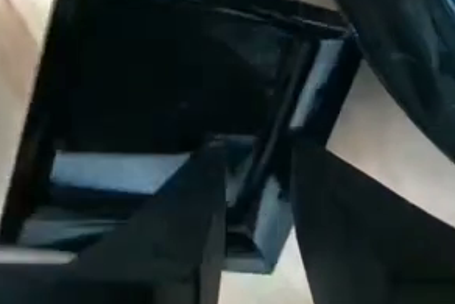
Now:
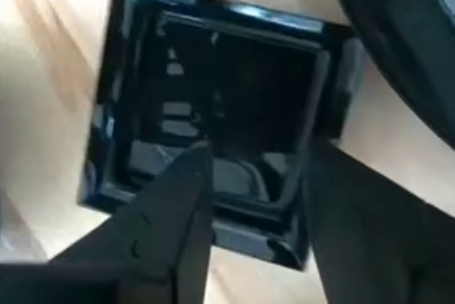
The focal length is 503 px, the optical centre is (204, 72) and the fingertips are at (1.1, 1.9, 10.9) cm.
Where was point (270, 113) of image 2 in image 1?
[243, 105]
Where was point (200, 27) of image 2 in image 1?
[170, 1]
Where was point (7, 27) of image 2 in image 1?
out of view
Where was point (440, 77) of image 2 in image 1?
[442, 81]
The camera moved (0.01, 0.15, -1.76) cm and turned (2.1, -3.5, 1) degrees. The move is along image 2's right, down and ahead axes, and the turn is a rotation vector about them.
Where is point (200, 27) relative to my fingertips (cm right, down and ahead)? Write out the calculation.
Match in image 1: (170, 1)
Lens distortion: small
Corrected for the turn = (170, 1) rotated by (-2.1, 3.5, -1) degrees = (200, 20)
Disparity in y = 20 − 27 = -7 px, too small to triangulate
Depth by eye ≈ 12.0 cm
Right of the camera = (x − centre x) × depth / focal length = (200 − 204) × 12.0 / 503 = -0.1 cm
Down from the camera = (y − centre y) × depth / focal length = (27 − 72) × 12.0 / 503 = -1.1 cm
From the fingertips = (right, down, depth) − fingertips = (-0.1, -1.1, 12.0) − (1.1, 1.9, 10.9) = (-1.2, -3.0, 1.1) cm
Would closing now pinch that exact spot? no
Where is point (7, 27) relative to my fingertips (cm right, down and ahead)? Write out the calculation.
Match in image 1: out of view, so can't triangulate
Depth by eye ≈ 14.4 cm
Right of the camera = (x − centre x) × depth / focal length = (7 − 204) × 14.4 / 503 = -5.6 cm
Down from the camera = (y − centre y) × depth / focal length = (27 − 72) × 14.4 / 503 = -1.3 cm
From the fingertips = (right, down, depth) − fingertips = (-5.6, -1.3, 14.4) − (1.1, 1.9, 10.9) = (-6.7, -3.2, 3.5) cm
Would closing now pinch that exact spot? no
